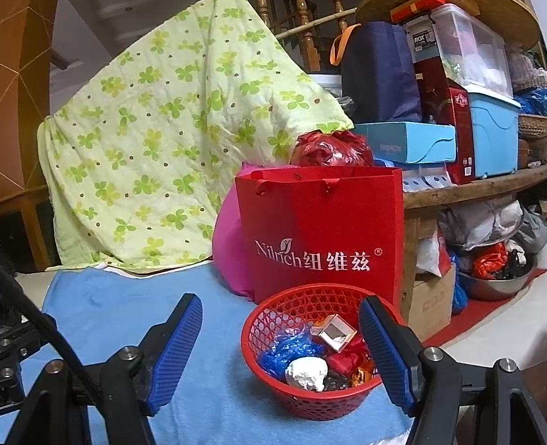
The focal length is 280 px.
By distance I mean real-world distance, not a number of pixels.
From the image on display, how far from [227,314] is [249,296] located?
8.8 cm

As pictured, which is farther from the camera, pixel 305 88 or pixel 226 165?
pixel 226 165

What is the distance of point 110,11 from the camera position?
2.172m

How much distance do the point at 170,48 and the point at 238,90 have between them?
56.4cm

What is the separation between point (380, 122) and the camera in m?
0.755

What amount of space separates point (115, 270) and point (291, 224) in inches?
31.14

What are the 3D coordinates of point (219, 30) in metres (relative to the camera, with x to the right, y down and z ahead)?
(-0.262, -0.920, 1.084)

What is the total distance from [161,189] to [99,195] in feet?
1.021

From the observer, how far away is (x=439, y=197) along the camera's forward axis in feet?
2.244

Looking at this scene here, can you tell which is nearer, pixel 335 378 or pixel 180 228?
pixel 335 378

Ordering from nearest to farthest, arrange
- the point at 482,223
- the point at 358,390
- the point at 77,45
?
the point at 358,390 → the point at 482,223 → the point at 77,45

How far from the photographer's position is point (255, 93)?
91.1 centimetres

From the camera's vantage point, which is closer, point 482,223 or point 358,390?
point 358,390

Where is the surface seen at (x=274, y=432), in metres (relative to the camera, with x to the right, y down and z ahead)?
(0.001, 0.318, 0.334)

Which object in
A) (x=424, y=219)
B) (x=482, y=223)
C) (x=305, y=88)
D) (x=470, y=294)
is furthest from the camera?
(x=470, y=294)

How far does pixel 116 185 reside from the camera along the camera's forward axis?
1142mm

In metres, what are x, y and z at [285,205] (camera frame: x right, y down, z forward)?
(0.022, -0.030, 0.491)

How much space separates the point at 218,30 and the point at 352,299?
129.6 cm

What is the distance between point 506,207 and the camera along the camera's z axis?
941 millimetres

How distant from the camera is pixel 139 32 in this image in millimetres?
2924

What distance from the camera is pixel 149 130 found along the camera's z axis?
116.9 centimetres

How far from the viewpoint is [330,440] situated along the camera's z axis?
1.047 feet

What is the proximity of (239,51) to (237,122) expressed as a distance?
0.394 metres
